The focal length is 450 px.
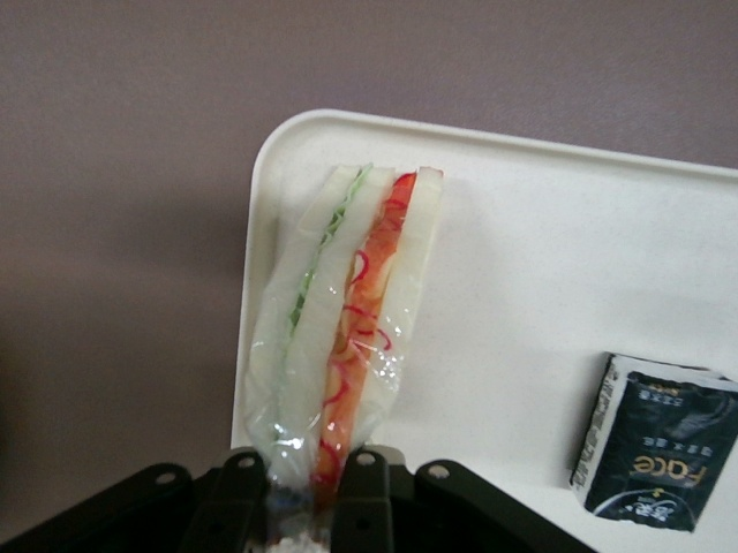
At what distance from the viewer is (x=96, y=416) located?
250mm

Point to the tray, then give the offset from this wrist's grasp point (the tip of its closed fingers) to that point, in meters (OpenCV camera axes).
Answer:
(519,289), offset (0.083, -0.049, 0.051)

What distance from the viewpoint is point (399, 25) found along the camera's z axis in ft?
0.64

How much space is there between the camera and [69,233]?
228 mm

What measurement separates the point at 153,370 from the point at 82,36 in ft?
0.55

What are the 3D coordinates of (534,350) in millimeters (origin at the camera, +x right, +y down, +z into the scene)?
(80, 34, 221)

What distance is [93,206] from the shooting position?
0.22 meters

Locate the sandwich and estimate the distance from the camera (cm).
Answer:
(352, 312), 13.2 cm

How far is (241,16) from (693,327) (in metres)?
0.26

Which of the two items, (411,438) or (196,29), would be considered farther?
(411,438)

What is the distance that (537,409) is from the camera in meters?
0.23

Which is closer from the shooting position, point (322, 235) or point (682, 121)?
point (322, 235)

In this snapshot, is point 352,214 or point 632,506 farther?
point 632,506

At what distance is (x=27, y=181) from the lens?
8.84 inches

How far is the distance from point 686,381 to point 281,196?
0.670 ft

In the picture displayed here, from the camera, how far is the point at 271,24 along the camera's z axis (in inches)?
7.87

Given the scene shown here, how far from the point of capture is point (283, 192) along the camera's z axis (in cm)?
21.3

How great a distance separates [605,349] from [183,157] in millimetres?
226

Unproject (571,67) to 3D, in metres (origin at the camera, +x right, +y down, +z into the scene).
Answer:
(0.087, -0.094, 0.194)
